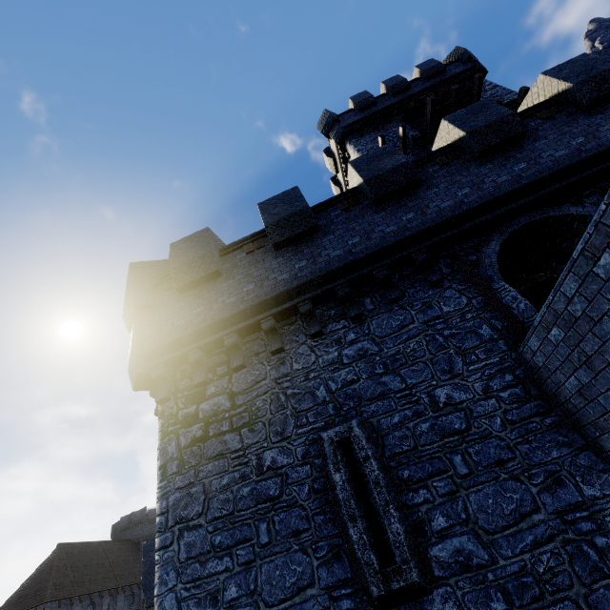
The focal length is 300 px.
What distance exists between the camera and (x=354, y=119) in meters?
21.0

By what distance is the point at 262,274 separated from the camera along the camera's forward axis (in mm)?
8180

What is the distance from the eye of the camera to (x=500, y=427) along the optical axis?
5.10m

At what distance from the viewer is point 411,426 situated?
217 inches

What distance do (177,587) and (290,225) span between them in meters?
7.89

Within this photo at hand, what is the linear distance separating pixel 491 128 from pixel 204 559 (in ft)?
38.3

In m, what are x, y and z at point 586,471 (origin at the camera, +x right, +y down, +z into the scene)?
(4.14, 2.45, 4.49)

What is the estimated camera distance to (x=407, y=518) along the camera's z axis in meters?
4.75

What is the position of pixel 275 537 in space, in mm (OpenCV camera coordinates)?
(-492, 3927, 5160)

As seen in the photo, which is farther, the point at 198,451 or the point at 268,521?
the point at 198,451

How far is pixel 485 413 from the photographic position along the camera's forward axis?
528 cm

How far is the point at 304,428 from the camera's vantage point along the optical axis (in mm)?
6043

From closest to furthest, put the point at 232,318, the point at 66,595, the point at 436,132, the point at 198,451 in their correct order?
the point at 198,451, the point at 232,318, the point at 436,132, the point at 66,595

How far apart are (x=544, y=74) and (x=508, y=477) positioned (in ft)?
35.1

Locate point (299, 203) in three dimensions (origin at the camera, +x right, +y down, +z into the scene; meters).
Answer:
(-0.15, -2.87, 8.62)

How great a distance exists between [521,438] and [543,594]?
191 centimetres

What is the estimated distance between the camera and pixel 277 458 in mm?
5863

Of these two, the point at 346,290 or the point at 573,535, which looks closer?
the point at 573,535

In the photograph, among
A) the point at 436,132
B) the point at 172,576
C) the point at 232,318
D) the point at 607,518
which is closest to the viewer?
the point at 607,518

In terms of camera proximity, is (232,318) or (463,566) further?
(232,318)

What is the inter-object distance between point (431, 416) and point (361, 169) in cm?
672

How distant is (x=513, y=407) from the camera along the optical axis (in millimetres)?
5207

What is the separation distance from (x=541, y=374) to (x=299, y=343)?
4.58 metres
